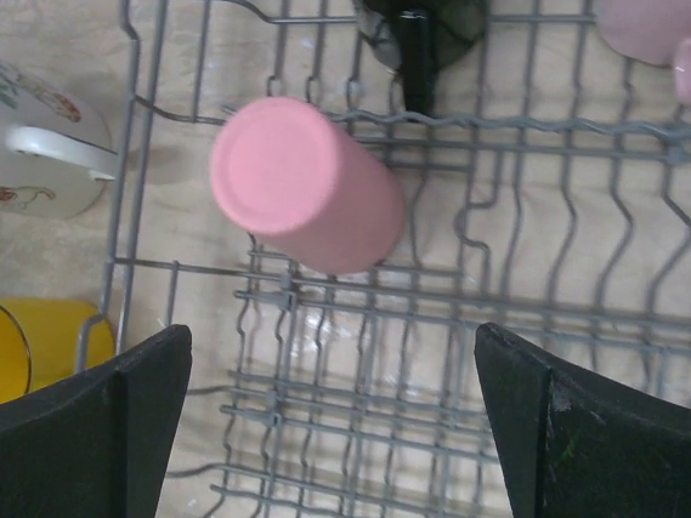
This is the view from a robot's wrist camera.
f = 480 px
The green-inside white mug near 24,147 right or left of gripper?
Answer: Left
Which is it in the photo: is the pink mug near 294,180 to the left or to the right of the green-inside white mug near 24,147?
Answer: Right
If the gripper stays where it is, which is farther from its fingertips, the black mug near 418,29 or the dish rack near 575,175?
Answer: The dish rack
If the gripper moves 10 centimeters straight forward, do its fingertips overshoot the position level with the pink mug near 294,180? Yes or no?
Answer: Yes
